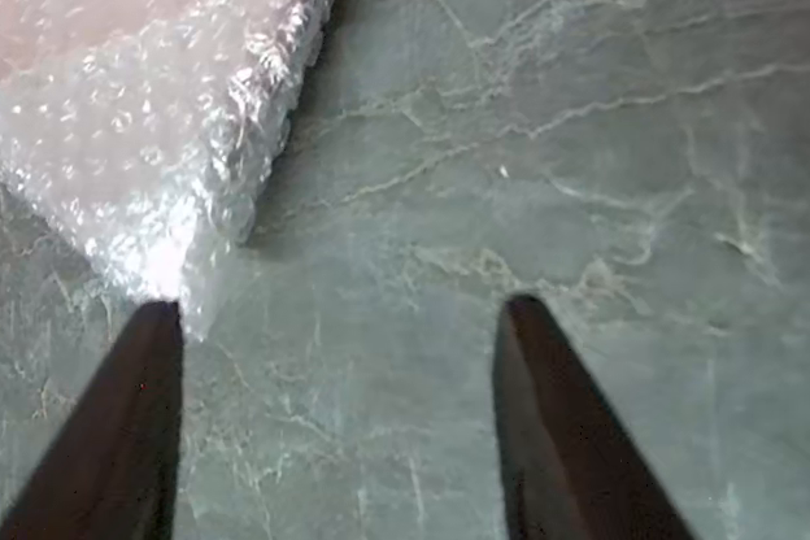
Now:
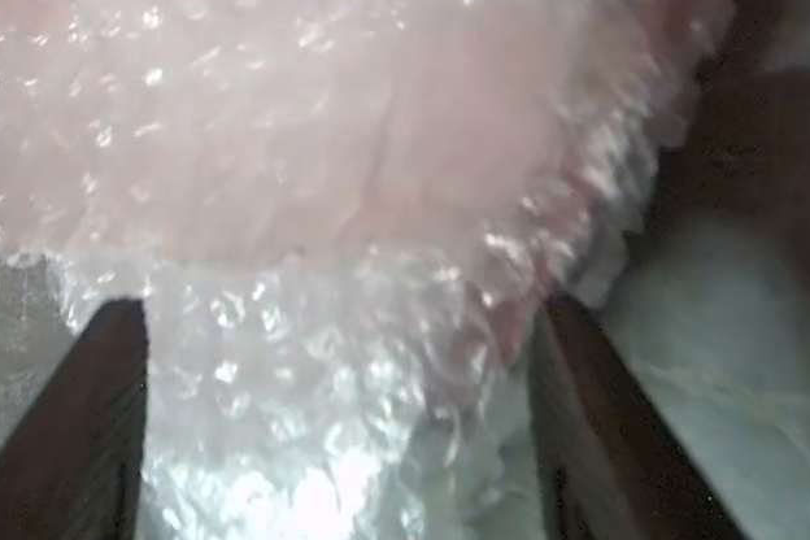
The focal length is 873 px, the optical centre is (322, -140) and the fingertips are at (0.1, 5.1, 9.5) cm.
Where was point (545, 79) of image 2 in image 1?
out of view
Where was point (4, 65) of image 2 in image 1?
out of view
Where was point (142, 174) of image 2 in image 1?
[72, 29]
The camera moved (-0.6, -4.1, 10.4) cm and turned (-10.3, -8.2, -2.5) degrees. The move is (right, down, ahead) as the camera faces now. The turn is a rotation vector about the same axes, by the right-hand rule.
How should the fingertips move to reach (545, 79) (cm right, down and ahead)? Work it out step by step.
Same point in image 1: out of view, so can't triangulate
Depth ≈ 9.7 cm
Right of the camera = (x - centre x) * depth / focal length = (545 - 322) * 9.7 / 873 = 2.5 cm
Down from the camera = (y - centre y) * depth / focal length = (79 - (-140)) * 9.7 / 873 = 2.4 cm
From the fingertips = (right, down, depth) - fingertips = (2.5, 2.4, 9.7) - (0.1, 5.1, 9.5) = (2.4, -2.7, 0.2) cm
Would closing now pinch that exact spot? no
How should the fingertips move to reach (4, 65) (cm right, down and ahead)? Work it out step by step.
Same point in image 1: out of view, so can't triangulate
Depth ≈ 15.5 cm
Right of the camera ≈ -5.6 cm
Down from the camera ≈ 3.4 cm
From the fingertips = (right, down, depth) - fingertips = (-5.6, 3.4, 15.5) - (0.1, 5.1, 9.5) = (-5.7, -1.7, 6.0) cm
Would closing now pinch that exact spot? no
